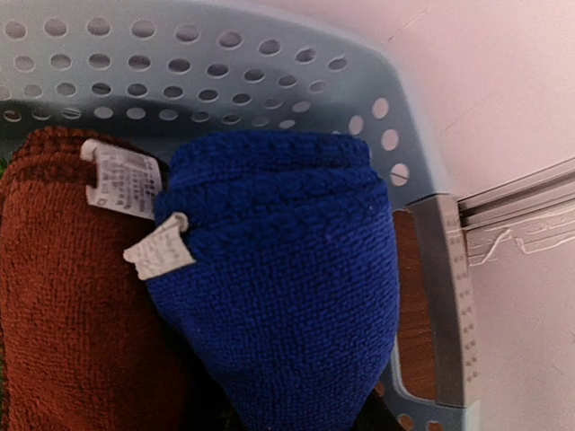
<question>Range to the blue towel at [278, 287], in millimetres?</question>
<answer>About 57 mm from the camera.</answer>
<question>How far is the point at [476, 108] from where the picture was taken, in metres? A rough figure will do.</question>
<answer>Estimated at 0.15 m.</answer>
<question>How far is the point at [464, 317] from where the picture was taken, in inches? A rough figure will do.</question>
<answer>Close to 4 in.</answer>
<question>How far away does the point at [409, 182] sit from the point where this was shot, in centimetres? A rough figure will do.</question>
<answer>11 cm or so.</answer>
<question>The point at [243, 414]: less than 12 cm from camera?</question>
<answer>Yep.</answer>
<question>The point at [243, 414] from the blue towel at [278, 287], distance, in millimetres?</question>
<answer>Somewhere around 35 mm.</answer>
